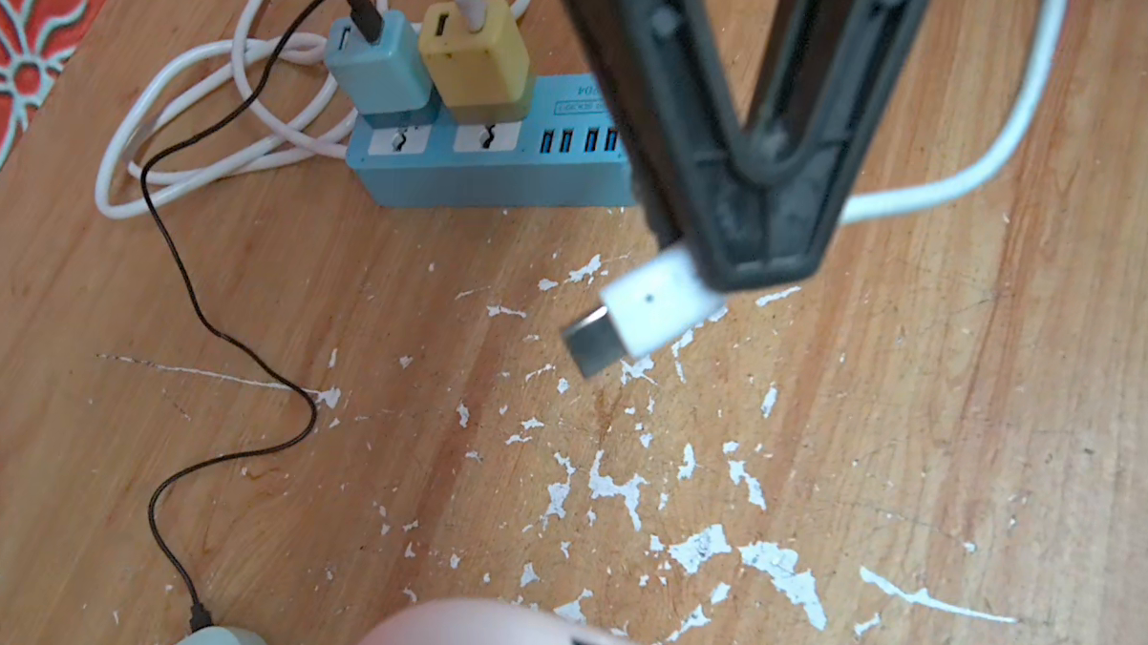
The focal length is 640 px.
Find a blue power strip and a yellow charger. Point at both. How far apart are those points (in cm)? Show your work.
Blue power strip: at (550, 160), depth ≈ 30.0 cm
Yellow charger: at (480, 72), depth ≈ 28.7 cm
Offset in the image plane ≈ 4.5 cm
Depth offset = 30.0 - 28.7 = 1.3 cm
Total distance = √(offset in the image plane² + depth offset²) = √(4.5² + 1.3²) = 4.7 cm
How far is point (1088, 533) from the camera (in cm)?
22.2
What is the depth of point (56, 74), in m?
0.528
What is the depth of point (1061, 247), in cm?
25.3
